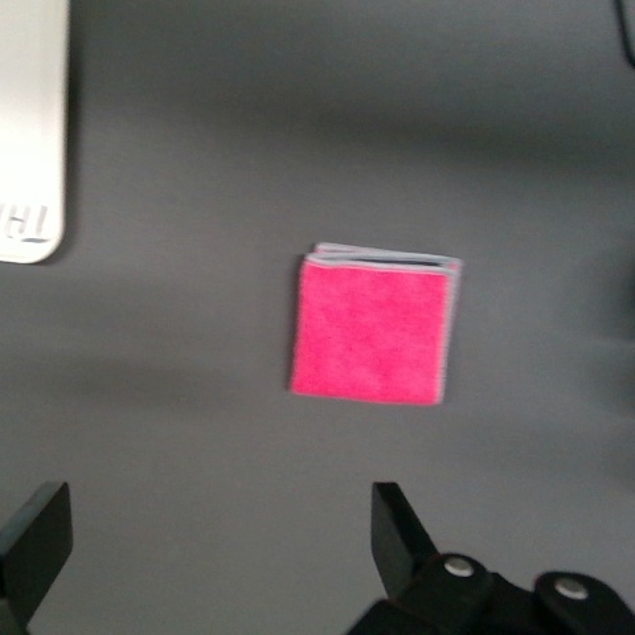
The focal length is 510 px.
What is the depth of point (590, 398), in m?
0.421
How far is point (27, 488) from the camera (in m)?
0.472
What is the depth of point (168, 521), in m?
0.469
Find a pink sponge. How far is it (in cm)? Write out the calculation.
Location: (375, 323)
Endpoints: (298, 317), (448, 334)
Apparent size = √((448 − 298)² + (334 − 317)²) = 151 px
Actual size ≈ 11.9 cm
Distance from the camera = focal length × actual size / apparent size = 510 × 11.9 / 151 = 40.2 cm
